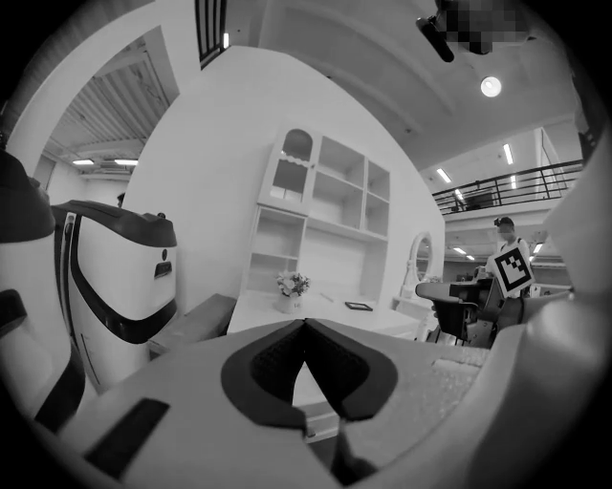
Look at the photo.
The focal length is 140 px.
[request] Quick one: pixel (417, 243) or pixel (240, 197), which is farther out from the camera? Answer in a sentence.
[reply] Pixel (417, 243) is further away.
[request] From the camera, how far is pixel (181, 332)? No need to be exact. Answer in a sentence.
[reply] That's 0.36 meters.
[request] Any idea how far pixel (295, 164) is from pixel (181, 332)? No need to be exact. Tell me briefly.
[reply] Around 1.00 meters.
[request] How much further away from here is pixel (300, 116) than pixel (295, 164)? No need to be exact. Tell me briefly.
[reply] Close to 0.29 meters.
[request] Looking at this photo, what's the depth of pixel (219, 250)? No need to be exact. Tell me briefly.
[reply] Roughly 0.90 meters from the viewpoint.
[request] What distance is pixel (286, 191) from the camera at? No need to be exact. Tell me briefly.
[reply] About 0.80 meters.
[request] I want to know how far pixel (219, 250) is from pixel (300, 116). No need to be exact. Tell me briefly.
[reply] Straight line: 1.41 meters.
